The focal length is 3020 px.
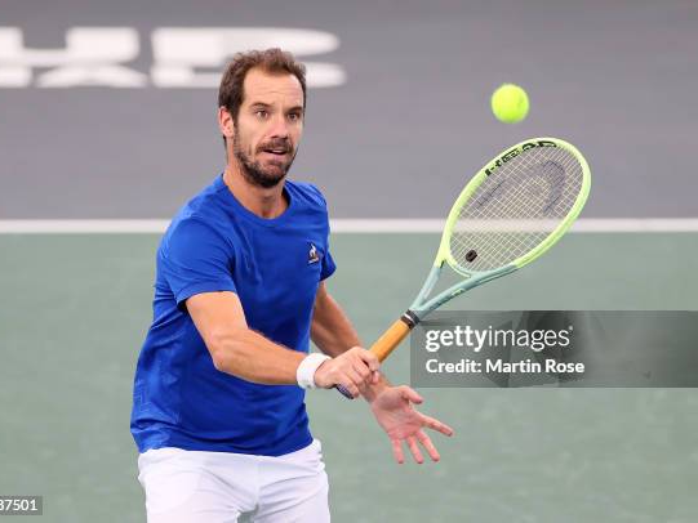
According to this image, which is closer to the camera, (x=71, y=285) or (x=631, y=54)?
(x=71, y=285)

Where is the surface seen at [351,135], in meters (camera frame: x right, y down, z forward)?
(0.01, -0.66, 15.95)

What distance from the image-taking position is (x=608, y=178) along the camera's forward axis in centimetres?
1516

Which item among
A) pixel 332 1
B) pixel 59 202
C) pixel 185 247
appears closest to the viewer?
pixel 185 247

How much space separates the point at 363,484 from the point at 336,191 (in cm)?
347

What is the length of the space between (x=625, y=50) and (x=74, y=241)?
4407 millimetres

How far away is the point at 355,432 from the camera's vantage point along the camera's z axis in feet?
39.8

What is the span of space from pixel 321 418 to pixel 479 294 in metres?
1.21

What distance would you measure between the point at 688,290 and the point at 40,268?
9.47 feet

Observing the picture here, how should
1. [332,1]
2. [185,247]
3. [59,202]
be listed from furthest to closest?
[332,1], [59,202], [185,247]

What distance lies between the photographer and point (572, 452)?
1192 centimetres

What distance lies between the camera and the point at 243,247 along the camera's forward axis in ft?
26.2

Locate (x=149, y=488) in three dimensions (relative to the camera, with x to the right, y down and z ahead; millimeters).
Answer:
(-540, 615, 8162)

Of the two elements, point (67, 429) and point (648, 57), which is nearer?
point (67, 429)

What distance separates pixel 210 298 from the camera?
7597 mm

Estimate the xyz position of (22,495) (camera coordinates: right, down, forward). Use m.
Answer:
(-1.27, 0.91, 11.71)

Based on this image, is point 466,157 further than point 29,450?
Yes

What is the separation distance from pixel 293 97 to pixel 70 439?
437 centimetres

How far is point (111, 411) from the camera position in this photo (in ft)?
40.2

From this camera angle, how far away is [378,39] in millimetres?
17376

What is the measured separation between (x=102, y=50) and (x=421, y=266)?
14.6ft

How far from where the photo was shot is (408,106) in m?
16.4

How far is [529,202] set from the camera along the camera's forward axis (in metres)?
10.0
